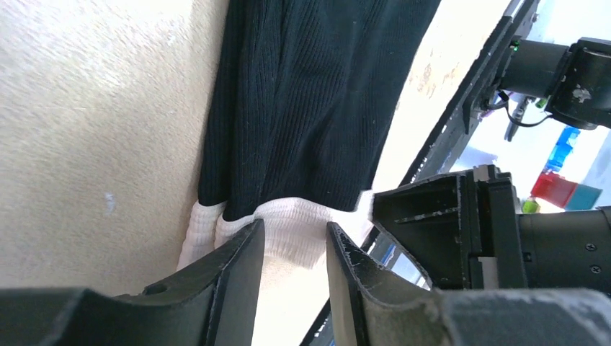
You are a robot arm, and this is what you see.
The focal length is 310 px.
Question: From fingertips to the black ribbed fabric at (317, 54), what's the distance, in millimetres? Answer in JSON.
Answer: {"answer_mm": 77}

